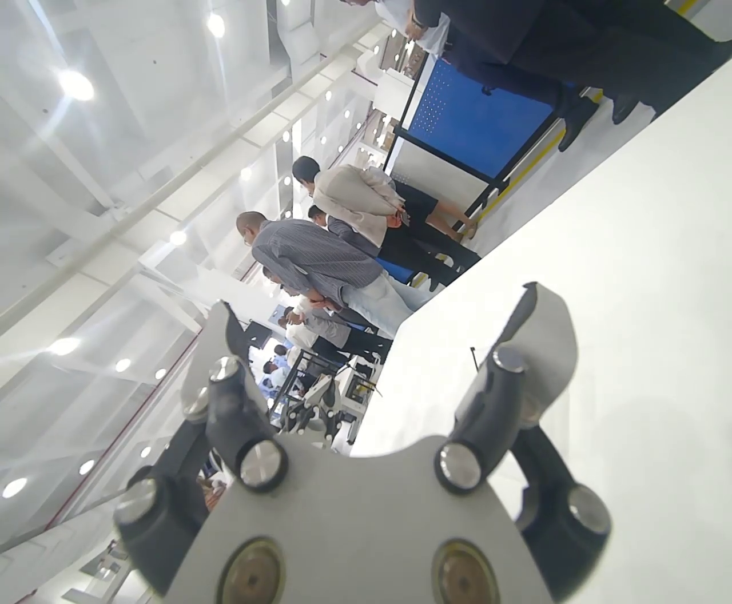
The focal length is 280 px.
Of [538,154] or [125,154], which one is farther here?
[125,154]

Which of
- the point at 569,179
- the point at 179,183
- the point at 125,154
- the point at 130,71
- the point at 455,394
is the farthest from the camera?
the point at 179,183

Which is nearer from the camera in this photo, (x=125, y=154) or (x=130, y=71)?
(x=130, y=71)

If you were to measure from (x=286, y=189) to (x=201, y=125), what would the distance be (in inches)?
73.67

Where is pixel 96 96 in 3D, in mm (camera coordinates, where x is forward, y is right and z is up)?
(2072, -2296, 1599)

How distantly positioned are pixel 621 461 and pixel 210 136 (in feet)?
13.471

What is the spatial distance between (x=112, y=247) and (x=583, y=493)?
3704 mm

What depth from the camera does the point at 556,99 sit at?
61.92 inches

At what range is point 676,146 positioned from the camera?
0.228 meters

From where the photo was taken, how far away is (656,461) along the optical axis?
0.154 meters

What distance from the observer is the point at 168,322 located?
3741 mm

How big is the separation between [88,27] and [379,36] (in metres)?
4.174

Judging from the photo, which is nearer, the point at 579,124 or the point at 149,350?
the point at 579,124

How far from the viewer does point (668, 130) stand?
0.797 ft

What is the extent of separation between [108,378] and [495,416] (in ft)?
15.711

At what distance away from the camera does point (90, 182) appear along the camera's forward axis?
2.314 metres

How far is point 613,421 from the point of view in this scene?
0.606ft

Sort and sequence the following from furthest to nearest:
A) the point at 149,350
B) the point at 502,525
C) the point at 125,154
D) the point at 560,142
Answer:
the point at 149,350
the point at 125,154
the point at 560,142
the point at 502,525

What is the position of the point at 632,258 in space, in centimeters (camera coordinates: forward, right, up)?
(22.4, 22.6, 2.7)

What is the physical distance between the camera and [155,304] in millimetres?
3381

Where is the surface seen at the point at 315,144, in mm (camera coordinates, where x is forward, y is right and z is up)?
(4761, -1018, 2673)

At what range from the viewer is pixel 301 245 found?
4.528ft

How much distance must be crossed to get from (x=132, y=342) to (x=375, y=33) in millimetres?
6093
